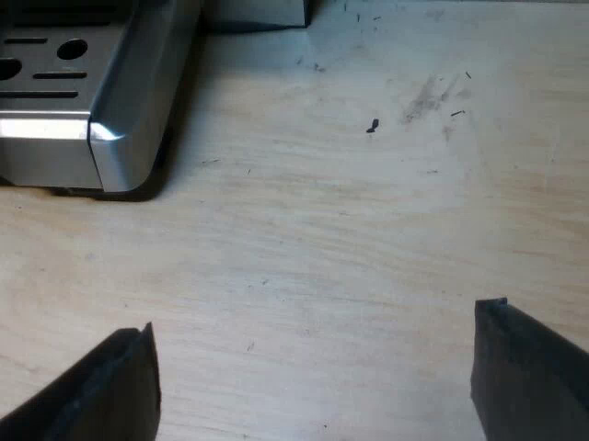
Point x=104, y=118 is 5.6 centimeters above the tabletop.
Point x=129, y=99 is 5.2 centimeters above the tabletop.
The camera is 27.9 centimeters above the tabletop.
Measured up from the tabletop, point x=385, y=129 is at 0.0 centimeters.
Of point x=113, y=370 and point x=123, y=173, point x=123, y=173 is lower.
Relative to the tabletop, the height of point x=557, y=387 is 19.8 centimeters.
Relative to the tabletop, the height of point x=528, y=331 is 18.9 centimeters.
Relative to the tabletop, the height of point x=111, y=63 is 5.8 centimeters.
